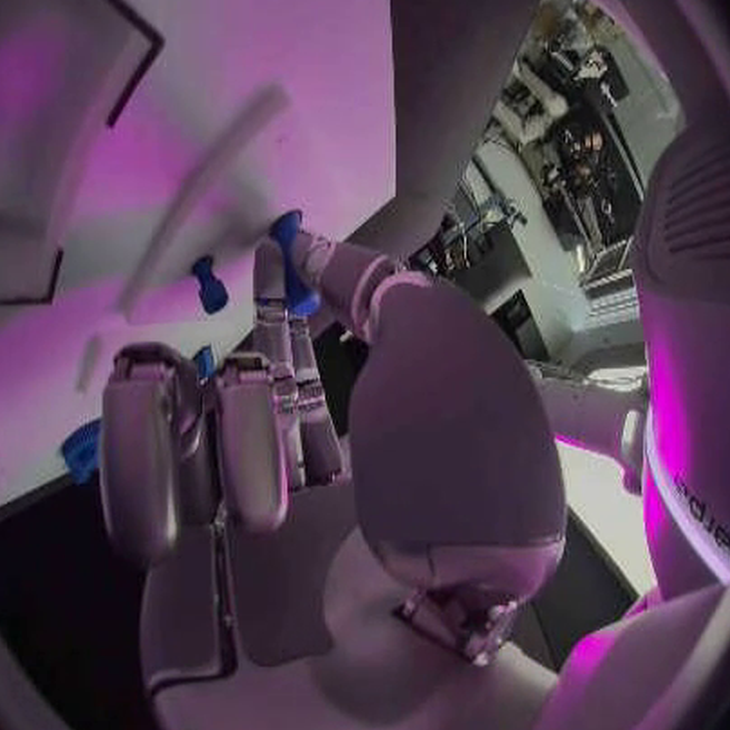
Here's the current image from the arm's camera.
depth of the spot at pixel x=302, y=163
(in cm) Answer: 10.0
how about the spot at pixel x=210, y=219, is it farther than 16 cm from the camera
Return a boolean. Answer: false
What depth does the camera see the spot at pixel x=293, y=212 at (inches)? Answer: 4.7
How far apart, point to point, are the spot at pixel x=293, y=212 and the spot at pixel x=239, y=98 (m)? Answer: 0.067
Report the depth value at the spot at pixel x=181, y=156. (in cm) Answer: 5.3
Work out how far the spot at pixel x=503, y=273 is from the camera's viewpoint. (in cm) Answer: 133.5
